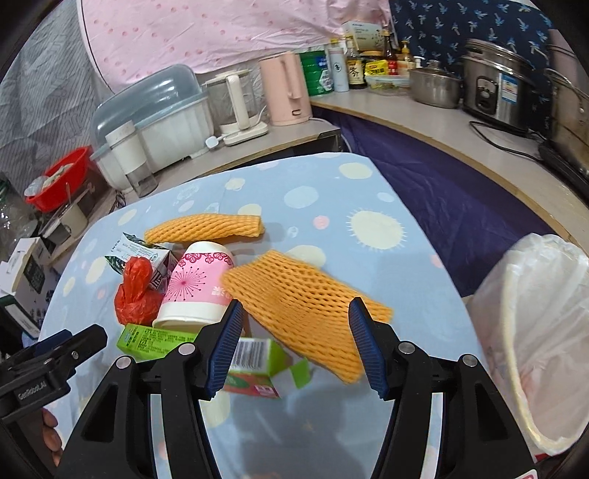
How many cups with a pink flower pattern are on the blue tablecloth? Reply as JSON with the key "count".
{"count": 1}
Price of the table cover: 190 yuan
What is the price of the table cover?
The table cover costs 190 yuan.
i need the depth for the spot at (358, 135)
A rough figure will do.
0.63 metres.
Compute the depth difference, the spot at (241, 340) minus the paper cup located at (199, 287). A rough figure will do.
-0.03 metres.
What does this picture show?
It shows black robot grippers in front of a blue dotted table with a pile of packaging and other small items, in a kitchen-like room.
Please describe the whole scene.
A table with a light blue dotted cover holds a small pile of items, including a pink and white cup, a green box, a crumpled orange-red piece of plastic and yellow-orange textured material. Black gripper parts reach in from the bottom of the view. Counters behind the table hold pots, bottles and kitchen containers, and a bin with a white liner stands on the right.
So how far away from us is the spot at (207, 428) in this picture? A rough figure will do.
0.13 metres.
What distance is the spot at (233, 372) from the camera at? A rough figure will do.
0.13 metres.
